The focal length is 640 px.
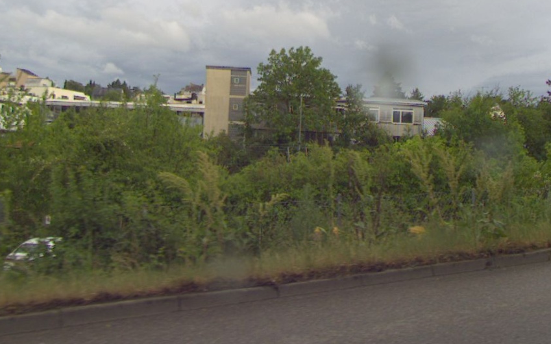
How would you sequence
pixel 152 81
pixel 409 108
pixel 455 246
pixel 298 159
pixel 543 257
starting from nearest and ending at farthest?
pixel 455 246 < pixel 543 257 < pixel 298 159 < pixel 152 81 < pixel 409 108

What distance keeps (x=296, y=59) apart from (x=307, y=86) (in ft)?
10.3

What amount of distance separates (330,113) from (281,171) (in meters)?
45.0

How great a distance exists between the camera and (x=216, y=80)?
242ft

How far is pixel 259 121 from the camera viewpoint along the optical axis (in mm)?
75012

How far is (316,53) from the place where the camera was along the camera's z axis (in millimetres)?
70094

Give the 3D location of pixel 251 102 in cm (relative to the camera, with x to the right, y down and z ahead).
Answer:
(-262, -724, 6871)

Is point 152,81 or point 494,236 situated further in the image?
point 152,81

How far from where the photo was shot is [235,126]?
7398 centimetres

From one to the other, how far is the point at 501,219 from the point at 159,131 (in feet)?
84.4

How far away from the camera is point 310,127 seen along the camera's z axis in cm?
7519

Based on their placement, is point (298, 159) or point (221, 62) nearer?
point (298, 159)

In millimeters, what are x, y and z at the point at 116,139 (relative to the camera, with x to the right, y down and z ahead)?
(-7165, -1401, 28441)

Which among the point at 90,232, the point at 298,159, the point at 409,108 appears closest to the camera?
the point at 90,232

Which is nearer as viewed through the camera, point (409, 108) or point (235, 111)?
point (235, 111)

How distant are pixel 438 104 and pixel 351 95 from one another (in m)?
9.44

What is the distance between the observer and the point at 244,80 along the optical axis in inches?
2903

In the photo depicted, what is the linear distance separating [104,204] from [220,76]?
67.8 metres

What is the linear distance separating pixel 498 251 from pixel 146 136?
23.1 m

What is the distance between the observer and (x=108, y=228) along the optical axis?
7088mm

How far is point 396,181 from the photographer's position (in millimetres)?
28453

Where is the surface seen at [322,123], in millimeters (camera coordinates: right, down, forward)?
(4958, -4992, 67750)

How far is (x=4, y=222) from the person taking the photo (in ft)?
22.7
